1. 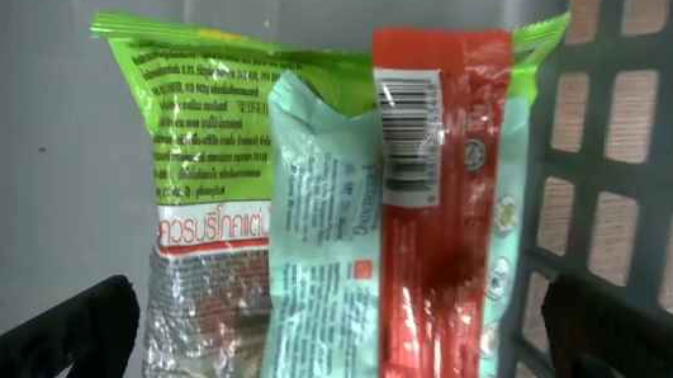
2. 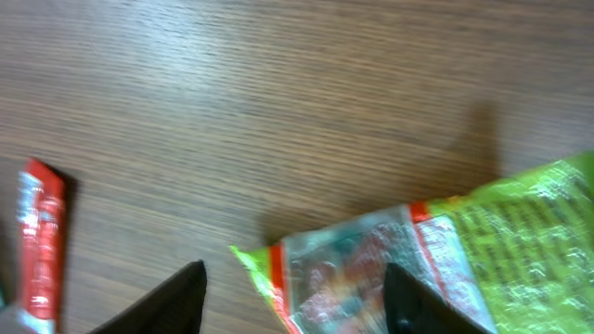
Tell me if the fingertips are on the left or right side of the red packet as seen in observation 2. Right
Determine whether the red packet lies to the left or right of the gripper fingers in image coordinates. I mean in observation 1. Right
